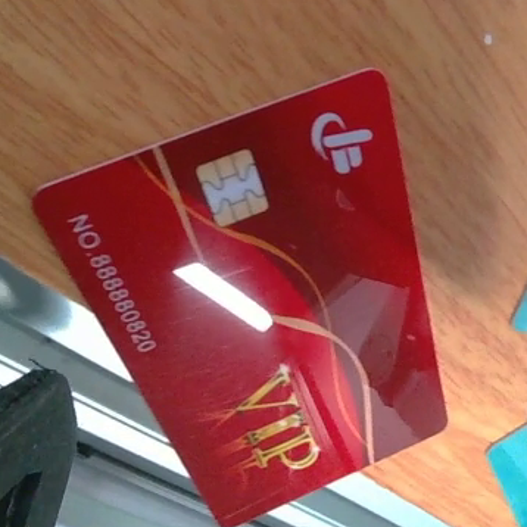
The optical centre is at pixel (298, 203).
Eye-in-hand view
### Determine the 3D coordinates of the red credit card in the camera frame, defined as x forward, y left, z up, and express them in m.
(0.092, 0.009, -0.008)

